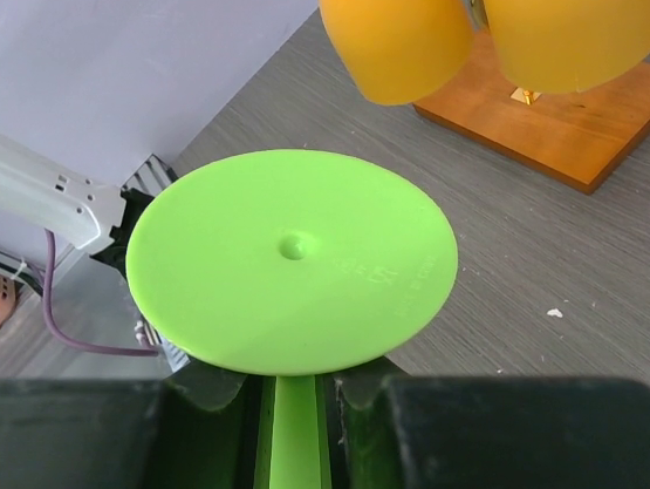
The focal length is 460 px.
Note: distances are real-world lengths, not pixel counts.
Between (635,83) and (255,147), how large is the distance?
0.446 metres

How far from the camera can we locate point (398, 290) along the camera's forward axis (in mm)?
97

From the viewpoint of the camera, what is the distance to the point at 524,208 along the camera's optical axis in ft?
1.378

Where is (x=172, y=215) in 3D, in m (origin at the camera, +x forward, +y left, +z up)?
(0.109, 0.037, 0.007)

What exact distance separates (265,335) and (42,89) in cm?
73.6

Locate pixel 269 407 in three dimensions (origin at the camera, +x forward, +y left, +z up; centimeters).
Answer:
(10.5, 1.3, -3.8)

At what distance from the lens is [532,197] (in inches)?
16.57

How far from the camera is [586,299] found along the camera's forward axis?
1.187 feet

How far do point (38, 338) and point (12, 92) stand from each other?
1.251ft

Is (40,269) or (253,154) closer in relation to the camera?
(253,154)

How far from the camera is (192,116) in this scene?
797mm

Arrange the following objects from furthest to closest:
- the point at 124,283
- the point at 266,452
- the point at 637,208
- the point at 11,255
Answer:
the point at 11,255, the point at 124,283, the point at 637,208, the point at 266,452

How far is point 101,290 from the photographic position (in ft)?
2.262

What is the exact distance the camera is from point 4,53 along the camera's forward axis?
1.984ft

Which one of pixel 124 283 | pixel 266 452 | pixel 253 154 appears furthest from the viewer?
pixel 124 283

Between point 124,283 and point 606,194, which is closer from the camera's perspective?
point 606,194

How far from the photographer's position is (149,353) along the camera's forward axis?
21.88 inches

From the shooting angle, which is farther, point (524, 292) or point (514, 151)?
point (514, 151)

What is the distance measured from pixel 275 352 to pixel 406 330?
0.026 meters

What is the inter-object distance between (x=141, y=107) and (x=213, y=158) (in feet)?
0.545

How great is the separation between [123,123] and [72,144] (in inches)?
3.44

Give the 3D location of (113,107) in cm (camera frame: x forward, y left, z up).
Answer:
(71.9, 33.9, 21.9)

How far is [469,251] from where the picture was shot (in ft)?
1.404
